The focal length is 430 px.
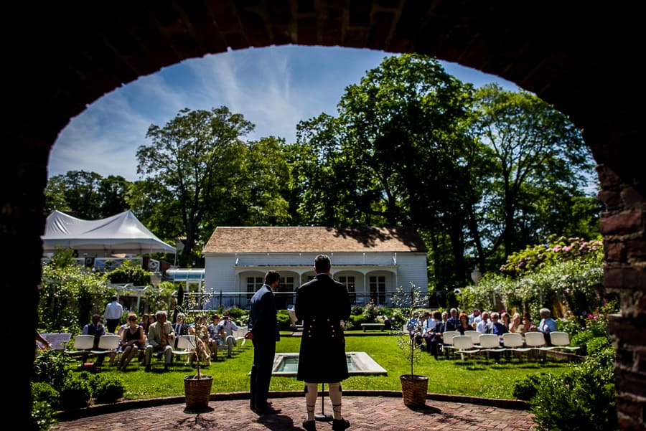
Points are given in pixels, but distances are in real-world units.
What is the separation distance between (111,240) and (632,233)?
947 inches

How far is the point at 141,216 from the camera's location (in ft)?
137

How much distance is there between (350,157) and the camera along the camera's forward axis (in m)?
35.7

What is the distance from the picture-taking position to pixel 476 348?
12266 millimetres

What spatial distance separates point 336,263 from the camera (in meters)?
31.7

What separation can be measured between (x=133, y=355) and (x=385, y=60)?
31630mm

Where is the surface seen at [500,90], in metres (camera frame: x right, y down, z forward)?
(15.15, -10.71, 36.50)

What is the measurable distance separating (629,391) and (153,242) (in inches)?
949

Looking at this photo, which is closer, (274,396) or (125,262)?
(274,396)

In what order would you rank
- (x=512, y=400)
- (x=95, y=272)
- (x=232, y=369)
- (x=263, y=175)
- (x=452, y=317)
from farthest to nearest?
1. (x=263, y=175)
2. (x=95, y=272)
3. (x=452, y=317)
4. (x=232, y=369)
5. (x=512, y=400)

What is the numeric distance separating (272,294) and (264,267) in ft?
79.9

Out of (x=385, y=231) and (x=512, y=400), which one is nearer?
(x=512, y=400)

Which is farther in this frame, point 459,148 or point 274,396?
point 459,148

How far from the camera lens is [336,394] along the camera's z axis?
5.29 meters

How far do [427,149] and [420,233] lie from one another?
28.4 feet

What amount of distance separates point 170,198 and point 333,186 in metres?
15.5

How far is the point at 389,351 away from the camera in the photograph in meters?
13.5

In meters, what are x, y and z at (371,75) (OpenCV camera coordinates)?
(4.06, -11.72, 35.84)

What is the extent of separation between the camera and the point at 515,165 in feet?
121

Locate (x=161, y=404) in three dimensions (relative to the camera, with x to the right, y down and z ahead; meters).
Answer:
(-2.62, 3.08, 6.96)

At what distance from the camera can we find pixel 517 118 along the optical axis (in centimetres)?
3544

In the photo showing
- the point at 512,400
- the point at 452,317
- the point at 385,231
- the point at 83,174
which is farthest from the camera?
the point at 83,174

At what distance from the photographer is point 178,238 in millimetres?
42719
